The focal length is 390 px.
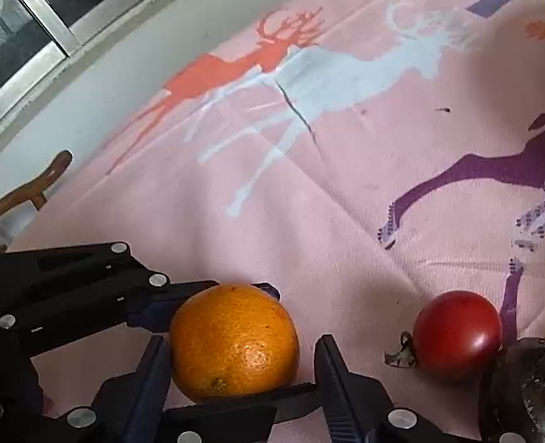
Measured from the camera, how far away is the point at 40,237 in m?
0.27

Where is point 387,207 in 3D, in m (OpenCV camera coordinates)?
(0.054, -0.007, 0.174)

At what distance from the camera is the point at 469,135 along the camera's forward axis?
0.589ft

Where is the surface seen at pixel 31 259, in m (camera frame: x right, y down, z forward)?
(-0.100, 0.014, 0.138)

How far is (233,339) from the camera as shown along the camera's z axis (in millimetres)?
113

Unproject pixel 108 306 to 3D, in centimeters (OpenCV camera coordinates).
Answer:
(-6.1, 3.1, 13.2)

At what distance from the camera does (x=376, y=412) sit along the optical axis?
0.08 m

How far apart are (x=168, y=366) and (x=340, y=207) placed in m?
0.11

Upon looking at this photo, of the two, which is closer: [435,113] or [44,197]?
[435,113]

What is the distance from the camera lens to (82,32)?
0.99 meters

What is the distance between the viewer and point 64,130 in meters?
1.00

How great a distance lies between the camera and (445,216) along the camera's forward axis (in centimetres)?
15.9

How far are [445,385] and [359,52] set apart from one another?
23.2 centimetres

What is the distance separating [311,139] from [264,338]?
14.0cm

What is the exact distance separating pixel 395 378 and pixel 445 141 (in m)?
0.12

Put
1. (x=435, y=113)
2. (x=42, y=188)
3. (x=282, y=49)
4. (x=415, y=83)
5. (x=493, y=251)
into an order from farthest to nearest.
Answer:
(x=42, y=188) → (x=282, y=49) → (x=415, y=83) → (x=435, y=113) → (x=493, y=251)

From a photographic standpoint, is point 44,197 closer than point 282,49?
No

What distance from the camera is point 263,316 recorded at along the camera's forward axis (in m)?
0.12

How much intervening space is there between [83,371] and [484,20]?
0.36 m

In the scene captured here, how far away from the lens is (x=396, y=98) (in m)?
0.22

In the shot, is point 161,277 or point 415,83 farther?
point 415,83

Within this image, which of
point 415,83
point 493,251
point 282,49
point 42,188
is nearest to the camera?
point 493,251

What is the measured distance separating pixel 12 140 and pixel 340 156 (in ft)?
3.57
